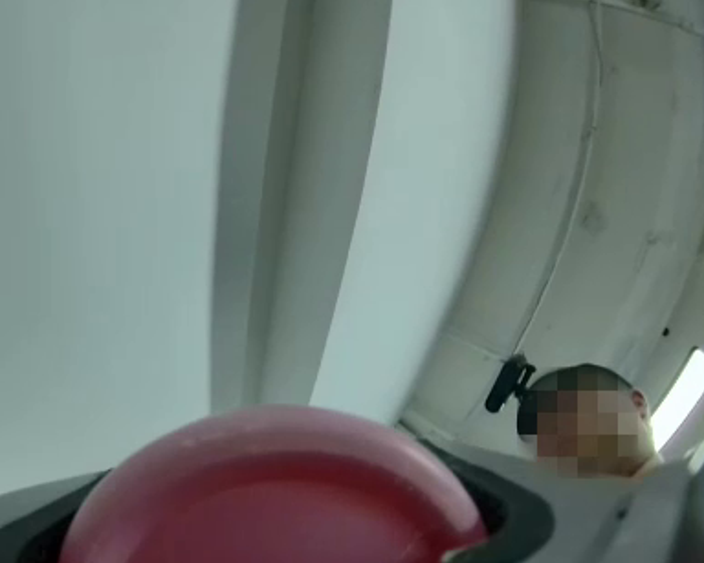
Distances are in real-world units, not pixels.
Prompt: The point at x=345, y=360 is how far from the point at x=352, y=380? Roughly is fine.
Response: 6 inches

Prompt: Which is further into the scene, the point at x=310, y=79 or the point at x=167, y=74?
Response: the point at x=310, y=79

Prompt: Tell me the distance from the viewpoint to the point at x=352, y=380. Roughly is fine.
Response: 31 inches

Prompt: Find the depth of the point at x=57, y=239. Roughly is fine.
Response: 8 inches

Prompt: Please report the distance between the lens and the point at x=365, y=272. Roughly is fine.
Response: 22 inches

Prompt: Which one's further back, the point at x=396, y=420 or the point at x=345, y=360?
Response: the point at x=396, y=420

Prompt: What distance is there between the point at x=167, y=74 and the point at x=365, y=272? Roughly is fine.
Response: 18 inches

